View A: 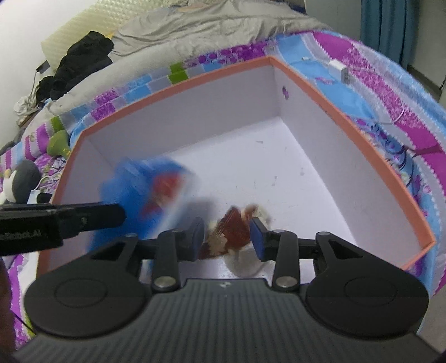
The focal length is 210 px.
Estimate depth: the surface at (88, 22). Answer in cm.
110.3 centimeters from the camera.
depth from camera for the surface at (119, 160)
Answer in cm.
35.6 centimeters or so.
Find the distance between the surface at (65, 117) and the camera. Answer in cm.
Approximately 53.0 centimeters.
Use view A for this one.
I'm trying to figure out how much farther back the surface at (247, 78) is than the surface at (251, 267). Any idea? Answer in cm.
The gap is 8.8 centimeters.
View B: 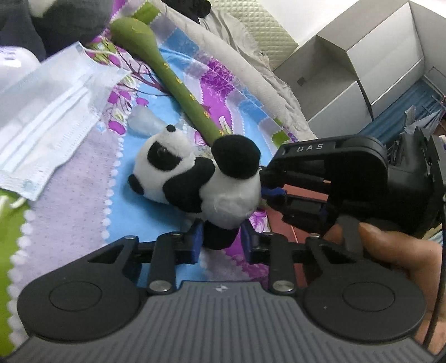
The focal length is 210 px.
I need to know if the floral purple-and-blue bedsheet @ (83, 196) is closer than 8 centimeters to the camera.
No
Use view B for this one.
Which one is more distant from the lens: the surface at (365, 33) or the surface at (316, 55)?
The more distant is the surface at (316, 55).
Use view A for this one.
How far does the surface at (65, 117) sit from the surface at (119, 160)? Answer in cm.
About 42.5 centimeters.
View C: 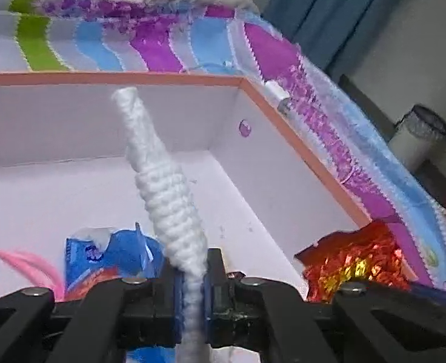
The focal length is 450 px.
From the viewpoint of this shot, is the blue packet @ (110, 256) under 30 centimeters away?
No
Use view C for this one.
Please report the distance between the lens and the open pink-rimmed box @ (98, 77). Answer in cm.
Estimated at 41.7 centimeters.
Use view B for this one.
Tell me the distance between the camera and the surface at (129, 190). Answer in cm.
That's 15.4 centimeters.
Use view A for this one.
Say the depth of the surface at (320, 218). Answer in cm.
Depth: 22.3 centimeters.
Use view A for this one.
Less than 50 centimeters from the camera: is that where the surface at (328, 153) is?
Yes
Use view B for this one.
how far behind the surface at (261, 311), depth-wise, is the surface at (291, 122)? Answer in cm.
That's about 60.3 centimeters.
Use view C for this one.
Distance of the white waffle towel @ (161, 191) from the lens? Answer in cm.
The depth is 14.6 centimeters.
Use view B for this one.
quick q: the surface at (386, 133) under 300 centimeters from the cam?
Yes
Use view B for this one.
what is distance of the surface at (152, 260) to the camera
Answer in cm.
7.5 centimeters.
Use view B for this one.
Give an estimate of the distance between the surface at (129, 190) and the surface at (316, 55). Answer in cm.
Close to 227.2 centimeters.
